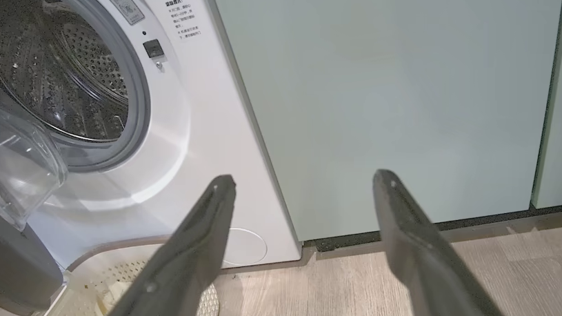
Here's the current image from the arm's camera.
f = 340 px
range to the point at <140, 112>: 531 mm
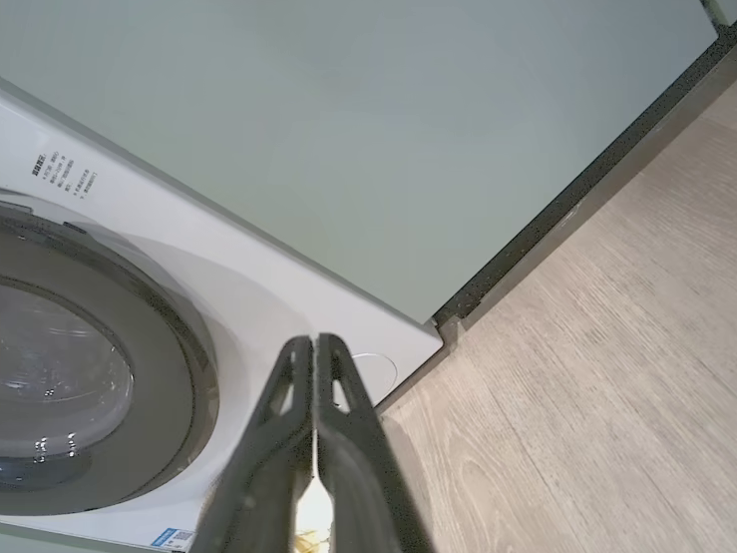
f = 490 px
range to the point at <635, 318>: 532 mm
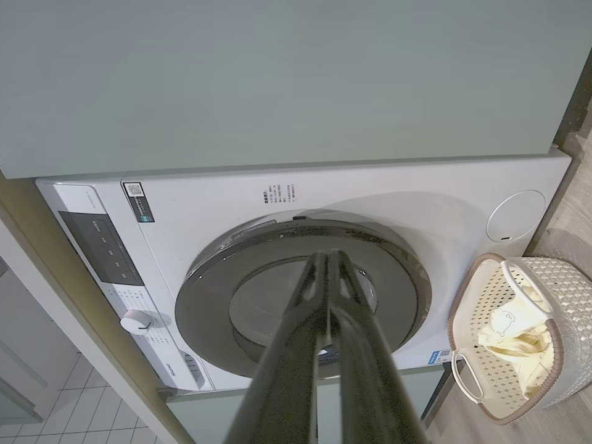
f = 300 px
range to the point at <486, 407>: 523 mm
